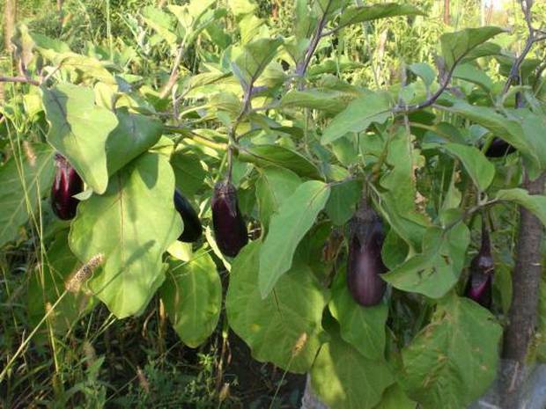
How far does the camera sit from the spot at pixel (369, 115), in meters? 1.423 meters
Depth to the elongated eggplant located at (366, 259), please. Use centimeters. 156.2 centimeters
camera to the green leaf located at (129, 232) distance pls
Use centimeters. 148.4 centimeters
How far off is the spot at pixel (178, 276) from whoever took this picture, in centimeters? 184.1 centimeters
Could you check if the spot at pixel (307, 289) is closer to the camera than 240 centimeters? yes
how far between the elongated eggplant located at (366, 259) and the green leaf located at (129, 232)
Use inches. 13.7 inches
